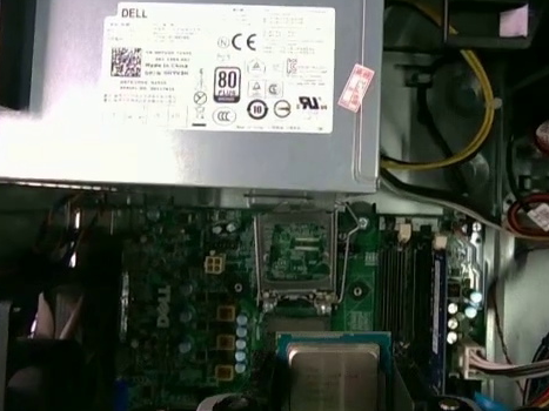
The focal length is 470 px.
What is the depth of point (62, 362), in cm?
19.0
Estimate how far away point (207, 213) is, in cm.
29.4
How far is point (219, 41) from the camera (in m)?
0.155
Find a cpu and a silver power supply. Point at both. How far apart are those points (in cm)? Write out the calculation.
Cpu: at (333, 393), depth: about 14.9 cm
Silver power supply: at (191, 63), depth: about 15.5 cm
Offset across the image: about 11.8 cm
Depth offset = 15.5 - 14.9 = 0.6 cm
Straight-line distance = sqrt(offset across the image^2 + depth offset^2) = sqrt(11.8^2 + 0.6^2) = 11.8 cm
